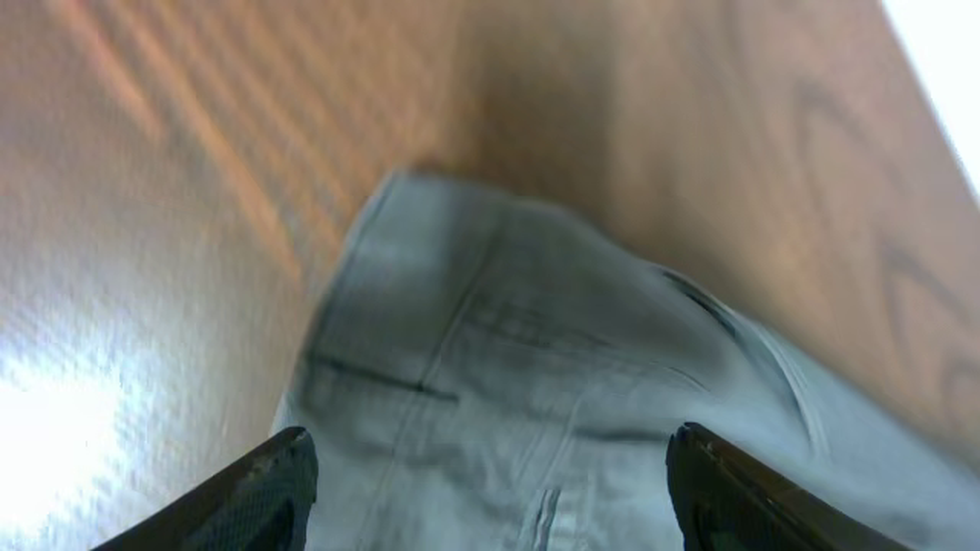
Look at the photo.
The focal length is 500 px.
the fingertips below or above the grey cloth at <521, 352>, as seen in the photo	below
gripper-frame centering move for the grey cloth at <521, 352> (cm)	right by 1.2; down by 4.3
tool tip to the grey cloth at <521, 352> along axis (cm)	9.5
